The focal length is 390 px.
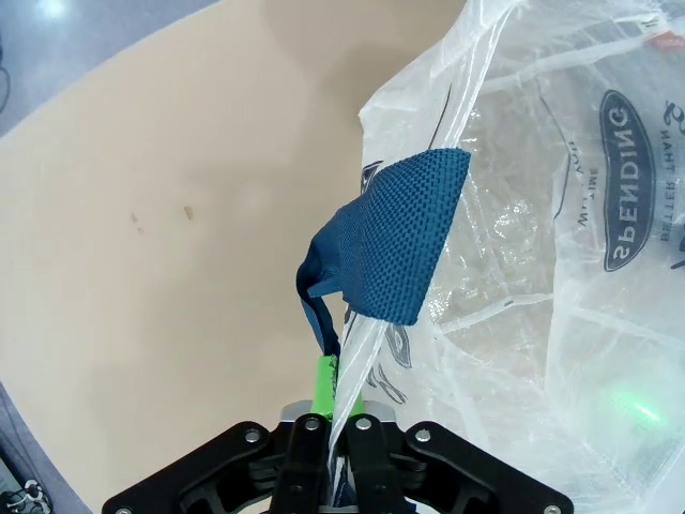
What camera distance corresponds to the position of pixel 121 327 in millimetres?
361

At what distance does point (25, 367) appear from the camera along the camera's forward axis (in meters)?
0.356

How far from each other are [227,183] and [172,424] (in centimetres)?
27.3

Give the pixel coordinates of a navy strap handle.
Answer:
[390,241]

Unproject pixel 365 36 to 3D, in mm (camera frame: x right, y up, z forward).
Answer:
(23, 218, 332)

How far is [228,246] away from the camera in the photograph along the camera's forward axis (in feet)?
1.173

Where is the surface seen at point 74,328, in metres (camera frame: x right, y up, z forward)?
(-0.297, -0.073, 0.356)

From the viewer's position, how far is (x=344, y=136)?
0.349 metres

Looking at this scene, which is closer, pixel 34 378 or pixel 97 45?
pixel 97 45

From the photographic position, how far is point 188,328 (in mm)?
367

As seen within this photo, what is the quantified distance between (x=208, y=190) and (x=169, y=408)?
242mm

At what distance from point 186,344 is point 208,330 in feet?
0.097

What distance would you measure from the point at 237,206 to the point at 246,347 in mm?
140

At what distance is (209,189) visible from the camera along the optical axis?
13.64 inches

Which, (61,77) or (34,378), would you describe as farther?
(34,378)

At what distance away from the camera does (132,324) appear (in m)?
0.361

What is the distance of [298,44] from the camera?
0.329 m
